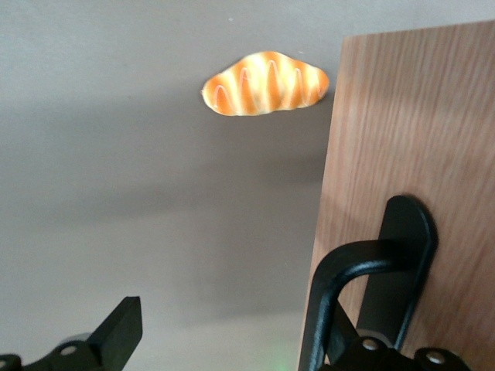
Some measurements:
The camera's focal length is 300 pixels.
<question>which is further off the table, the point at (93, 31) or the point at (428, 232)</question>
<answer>The point at (428, 232)</answer>
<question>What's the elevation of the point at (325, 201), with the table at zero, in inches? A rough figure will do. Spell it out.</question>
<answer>Seven inches</answer>
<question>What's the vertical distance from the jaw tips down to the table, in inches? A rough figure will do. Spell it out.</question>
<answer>Nine inches</answer>
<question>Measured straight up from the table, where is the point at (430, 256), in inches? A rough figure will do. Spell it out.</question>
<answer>Ten inches</answer>
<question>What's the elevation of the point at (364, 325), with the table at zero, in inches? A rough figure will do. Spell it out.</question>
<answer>Ten inches</answer>
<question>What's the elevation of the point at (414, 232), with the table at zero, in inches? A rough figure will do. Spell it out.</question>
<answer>Ten inches</answer>
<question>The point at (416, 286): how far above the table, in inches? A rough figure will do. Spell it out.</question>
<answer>Ten inches</answer>
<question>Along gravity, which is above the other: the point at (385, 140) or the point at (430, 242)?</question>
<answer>The point at (430, 242)</answer>
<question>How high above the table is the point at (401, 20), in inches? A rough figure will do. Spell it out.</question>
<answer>Zero inches</answer>
